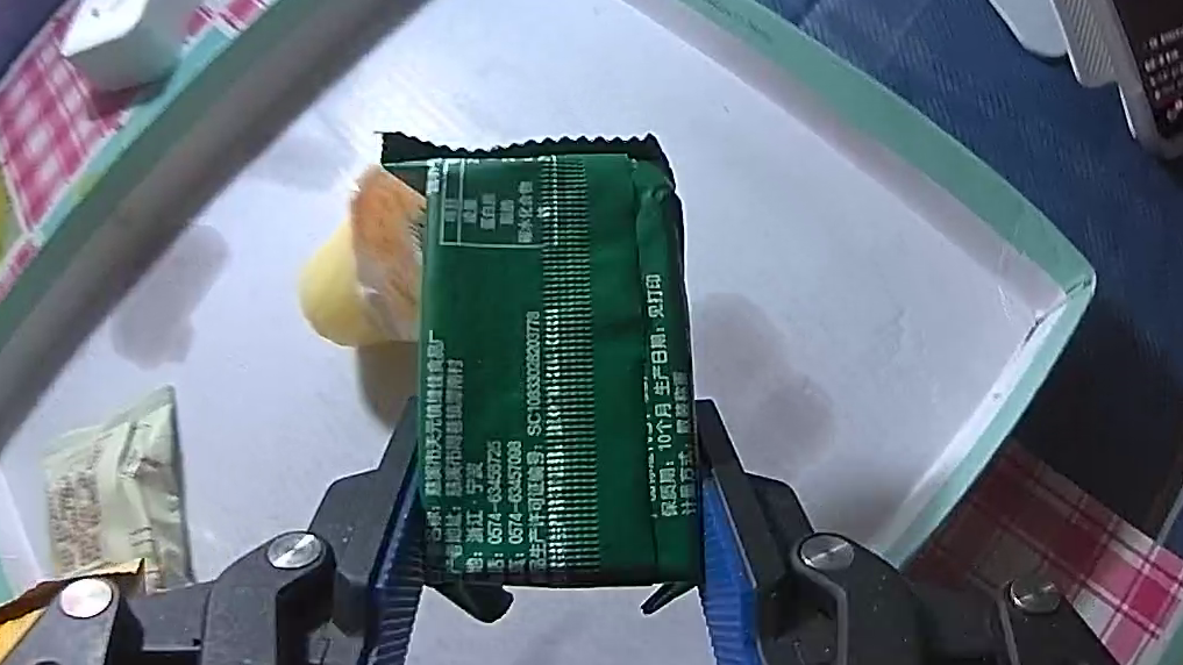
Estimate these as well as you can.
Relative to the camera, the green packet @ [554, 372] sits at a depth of 3.7 inches.
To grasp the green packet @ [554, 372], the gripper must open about 1.5 inches.
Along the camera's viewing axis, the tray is 6.3 inches out.
